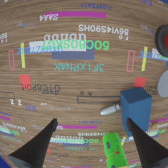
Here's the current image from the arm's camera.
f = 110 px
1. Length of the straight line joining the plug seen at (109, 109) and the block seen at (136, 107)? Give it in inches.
2.7 inches
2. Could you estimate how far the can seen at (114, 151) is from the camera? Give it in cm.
23.1 centimeters
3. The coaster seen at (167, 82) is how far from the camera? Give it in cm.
24.3 centimeters
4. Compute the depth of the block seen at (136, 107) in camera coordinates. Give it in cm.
20.0 centimeters
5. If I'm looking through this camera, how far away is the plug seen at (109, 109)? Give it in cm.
25.1 centimeters
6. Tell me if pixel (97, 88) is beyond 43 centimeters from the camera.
no
